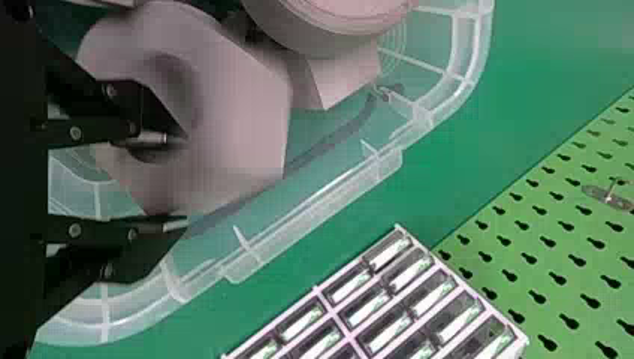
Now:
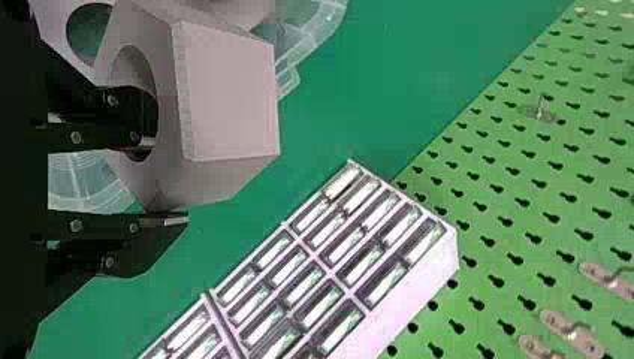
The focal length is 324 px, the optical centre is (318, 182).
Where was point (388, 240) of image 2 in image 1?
[442, 335]
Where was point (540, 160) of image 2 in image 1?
[611, 254]
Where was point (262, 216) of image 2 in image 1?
[295, 279]
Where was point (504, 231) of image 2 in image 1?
[569, 334]
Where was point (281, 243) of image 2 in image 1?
[312, 313]
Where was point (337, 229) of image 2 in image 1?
[379, 308]
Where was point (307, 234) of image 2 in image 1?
[343, 307]
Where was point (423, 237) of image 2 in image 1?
[489, 342]
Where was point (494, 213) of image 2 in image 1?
[554, 308]
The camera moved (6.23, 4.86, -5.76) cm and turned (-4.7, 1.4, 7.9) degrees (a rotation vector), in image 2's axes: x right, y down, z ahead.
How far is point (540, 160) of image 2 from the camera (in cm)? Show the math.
Match in image 1: (611, 254)
Lens distortion: small
With the camera's turn undone = (611, 254) rotated by (4.7, -1.4, -7.9) degrees = (599, 187)
Disparity in x = 599 - 540 = 59 px
Pixels from centre = 599 - 318 = 281 px
Depth = (focal length * move right - pixels from centre * move ahead) / disparity = (324 * 6.23 - 281 * (-5.76)) / 59 = (2018.52 - (-1618.56)) / 59 = 3637.08 / 59 = 61.6 cm
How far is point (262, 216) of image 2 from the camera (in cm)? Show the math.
Match in image 1: (295, 279)
Lens distortion: small
With the camera's turn undone = (295, 279) rotated by (4.7, -1.4, -7.9) degrees = (299, 254)
Disparity in y = 254 - 216 = 38 px
Pixels from centre = 254 - 182 = 72 px
Depth = (focal length * move down - pixels from centre * move ahead) / disparity = (324 * 4.86 - 72 * (-5.76)) / 38 = (1574.64 - (-414.72)) / 38 = 1989.36 / 38 = 52.4 cm
